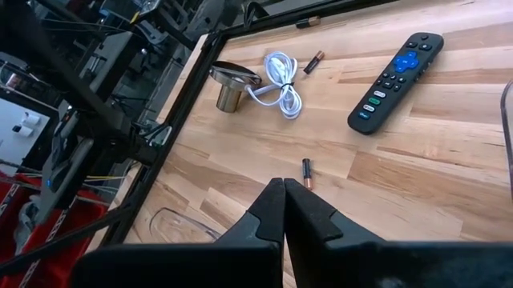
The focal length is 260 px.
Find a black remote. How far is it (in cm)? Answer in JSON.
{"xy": [412, 60], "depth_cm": 30.0}
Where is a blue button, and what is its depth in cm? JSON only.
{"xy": [364, 115], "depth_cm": 31.2}
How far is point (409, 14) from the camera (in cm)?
35.5
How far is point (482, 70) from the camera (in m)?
0.269
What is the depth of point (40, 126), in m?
2.265
